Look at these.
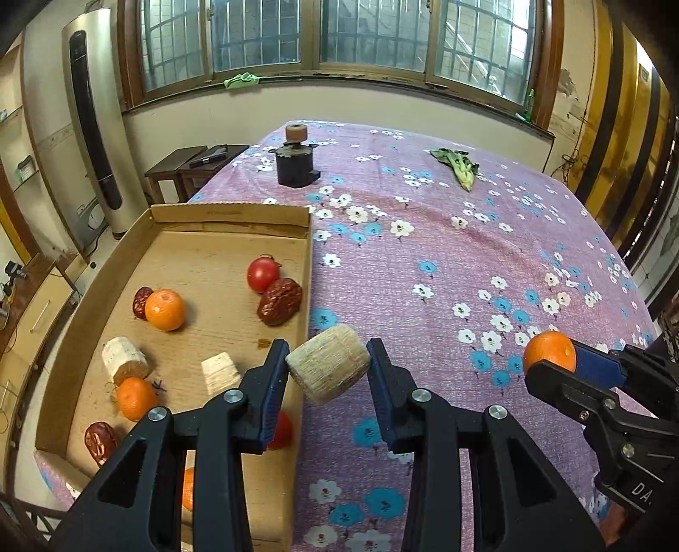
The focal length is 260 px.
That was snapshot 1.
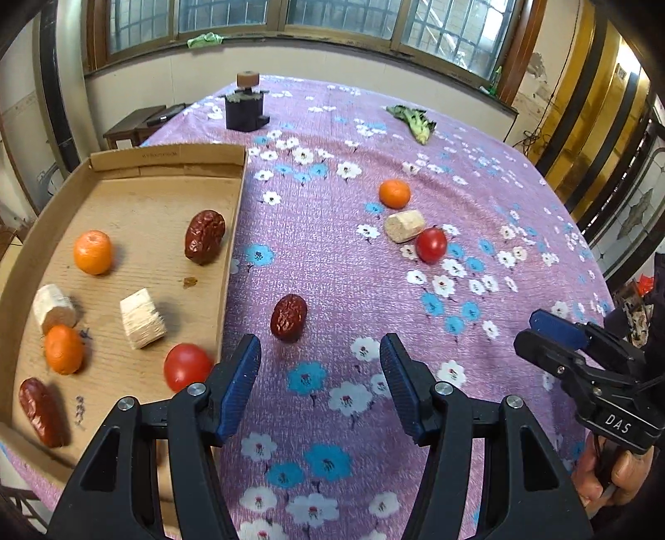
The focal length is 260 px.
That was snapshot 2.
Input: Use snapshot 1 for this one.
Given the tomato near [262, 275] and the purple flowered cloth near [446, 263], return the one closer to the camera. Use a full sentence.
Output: Depth-wise, of the tomato near [262, 275] and the purple flowered cloth near [446, 263], the nearer is the tomato.
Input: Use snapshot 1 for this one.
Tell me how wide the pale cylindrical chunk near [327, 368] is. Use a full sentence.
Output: For the pale cylindrical chunk near [327, 368], the width is 32 mm.
